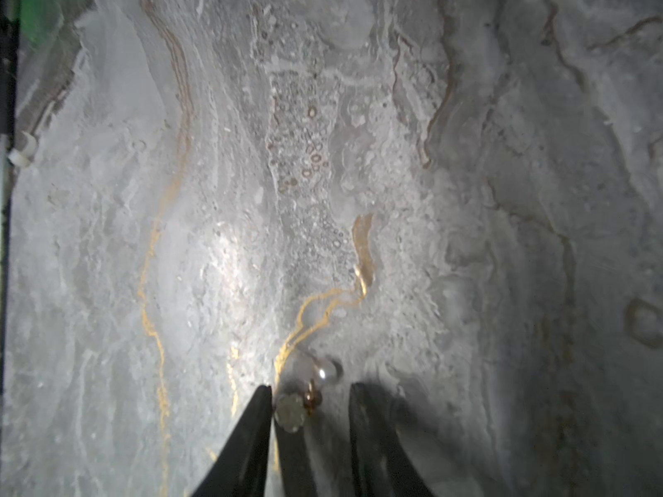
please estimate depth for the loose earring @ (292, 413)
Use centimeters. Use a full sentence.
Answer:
In this image, the depth of the loose earring @ (292, 413) is roughly 9.9 centimeters.
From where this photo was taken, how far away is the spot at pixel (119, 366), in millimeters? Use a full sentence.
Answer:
The spot at pixel (119, 366) has a depth from the camera of 110 millimeters.
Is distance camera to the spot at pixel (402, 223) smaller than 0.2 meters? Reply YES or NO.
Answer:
YES
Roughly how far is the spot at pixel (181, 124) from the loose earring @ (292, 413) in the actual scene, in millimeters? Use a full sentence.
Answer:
The spot at pixel (181, 124) and the loose earring @ (292, 413) are 128 millimeters apart.
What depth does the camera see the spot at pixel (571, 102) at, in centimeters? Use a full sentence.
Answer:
The depth of the spot at pixel (571, 102) is 11.4 centimeters.
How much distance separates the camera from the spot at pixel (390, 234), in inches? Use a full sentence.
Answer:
Relative to the camera, the spot at pixel (390, 234) sits at a depth of 4.3 inches.
